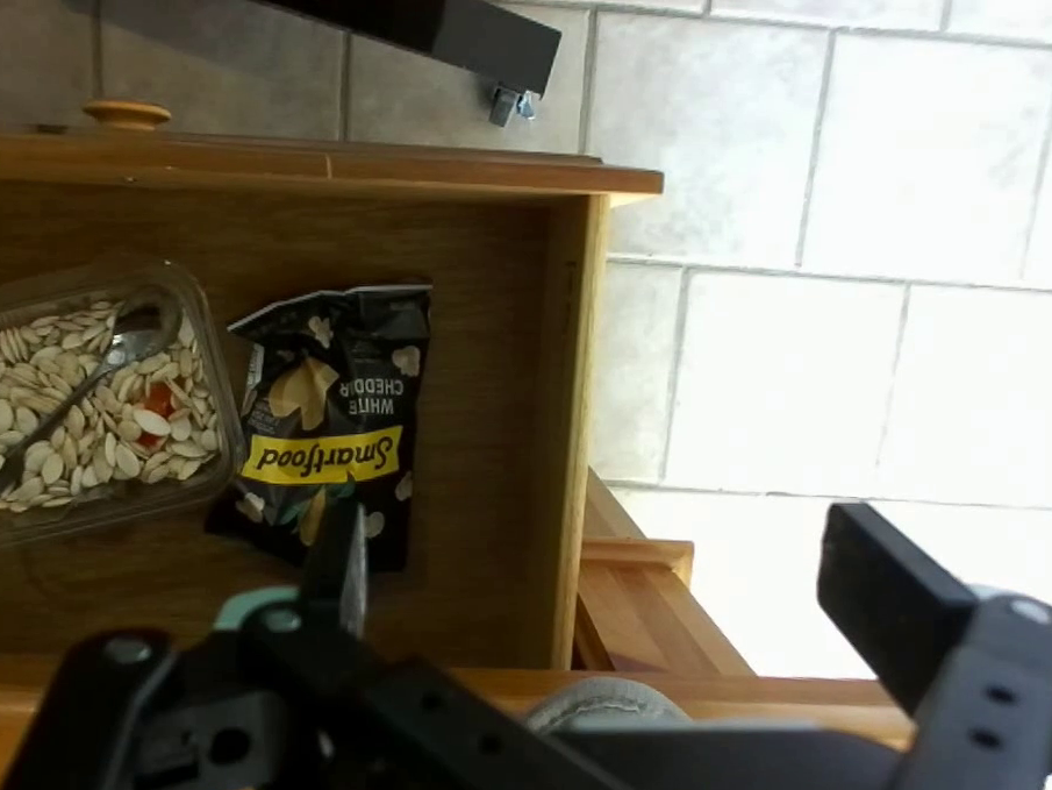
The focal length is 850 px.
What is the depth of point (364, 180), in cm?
39.7
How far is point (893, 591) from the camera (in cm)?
13.6
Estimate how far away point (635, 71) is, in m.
1.115
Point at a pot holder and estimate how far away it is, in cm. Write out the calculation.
Pixel: (605, 696)
Edges: (530, 708), (667, 697)
Apparent size = √((667 − 530)² + (708 − 697)²) = 137 px
Physical size ≈ 4.9 cm
Depth = focal length × physical size / apparent size = 850 × 4.9 / 137 = 30.4 cm
